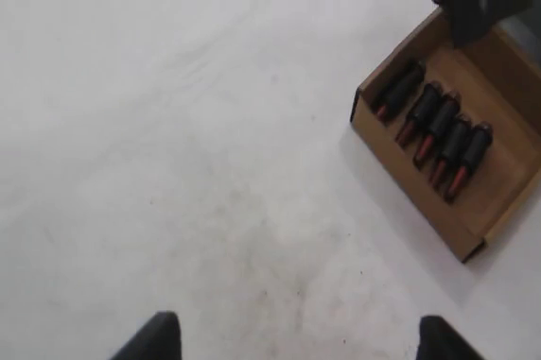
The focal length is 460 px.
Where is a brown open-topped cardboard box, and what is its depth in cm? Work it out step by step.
Location: (495, 77)
Opposite edges: (401, 186), (528, 61)
Size in the image = √((528 - 401)² + (186 - 61)²) = 178 px
Actual size ≈ 16.4 cm
Distance from the camera = focal length × actual size / size in the image = 460 × 16.4 / 178 = 42.4 cm
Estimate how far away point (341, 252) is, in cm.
36.7
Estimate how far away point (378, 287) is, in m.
0.359
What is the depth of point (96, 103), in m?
0.397
